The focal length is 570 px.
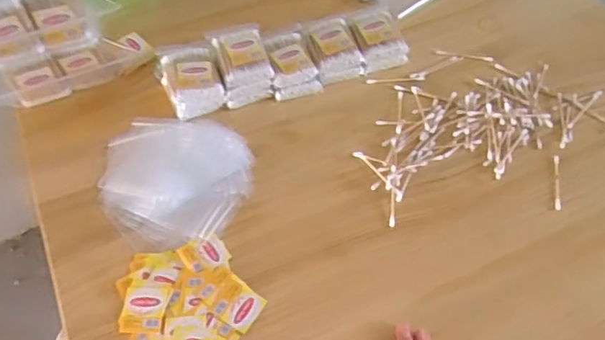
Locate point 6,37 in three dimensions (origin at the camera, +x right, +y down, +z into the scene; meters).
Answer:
(-0.311, -0.139, 0.608)

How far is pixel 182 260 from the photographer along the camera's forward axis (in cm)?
57.4

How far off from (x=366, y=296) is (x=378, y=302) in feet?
0.043

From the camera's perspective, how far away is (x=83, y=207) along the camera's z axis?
617 millimetres

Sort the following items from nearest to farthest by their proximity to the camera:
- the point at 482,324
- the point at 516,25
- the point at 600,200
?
the point at 482,324, the point at 600,200, the point at 516,25

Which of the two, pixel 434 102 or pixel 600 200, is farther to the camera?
pixel 434 102

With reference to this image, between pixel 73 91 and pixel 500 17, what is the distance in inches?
22.13

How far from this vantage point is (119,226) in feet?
1.986

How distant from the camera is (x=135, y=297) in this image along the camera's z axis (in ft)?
1.817

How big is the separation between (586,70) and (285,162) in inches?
15.54

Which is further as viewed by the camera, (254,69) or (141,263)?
(254,69)

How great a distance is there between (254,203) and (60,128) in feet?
0.832

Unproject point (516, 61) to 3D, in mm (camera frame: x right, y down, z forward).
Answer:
(272, -138, 722)

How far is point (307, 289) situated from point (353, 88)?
26.7 cm

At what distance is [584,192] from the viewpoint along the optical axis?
2.017 ft

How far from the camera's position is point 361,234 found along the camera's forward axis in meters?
0.592

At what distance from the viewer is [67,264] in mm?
582

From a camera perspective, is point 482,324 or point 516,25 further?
point 516,25

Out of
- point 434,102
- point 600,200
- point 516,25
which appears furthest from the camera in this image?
point 516,25

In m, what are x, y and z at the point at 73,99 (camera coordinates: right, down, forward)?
(-0.275, -0.085, 0.694)

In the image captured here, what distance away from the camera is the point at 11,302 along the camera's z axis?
1.104 metres

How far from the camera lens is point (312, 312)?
1.786 ft

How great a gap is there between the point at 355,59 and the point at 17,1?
14.62 inches
